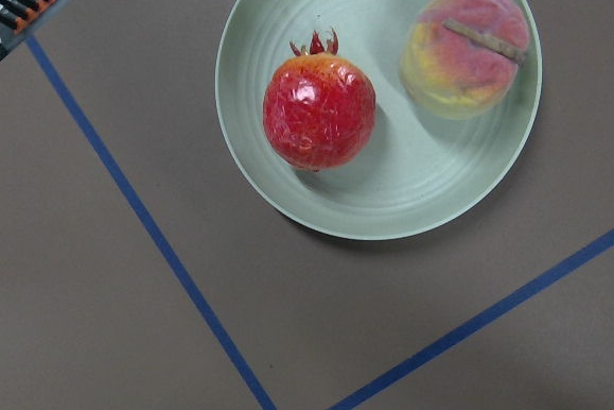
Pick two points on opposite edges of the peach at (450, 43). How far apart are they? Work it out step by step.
Real size ≈ 6.9 cm
Endpoints: (414, 25), (514, 76)
Apparent size = sqrt((514 - 414)^2 + (76 - 25)^2) = 112 px
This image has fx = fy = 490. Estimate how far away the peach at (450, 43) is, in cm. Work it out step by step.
Distance = focal length * real size / apparent size = 490 * 6.9 / 112 = 30.2 cm
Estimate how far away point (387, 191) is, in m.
0.366
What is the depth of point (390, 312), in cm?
37.7
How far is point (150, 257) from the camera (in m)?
0.405
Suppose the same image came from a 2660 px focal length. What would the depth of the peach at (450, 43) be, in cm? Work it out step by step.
Distance = focal length * real size / apparent size = 2660 * 6.9 / 112 = 163.9 cm
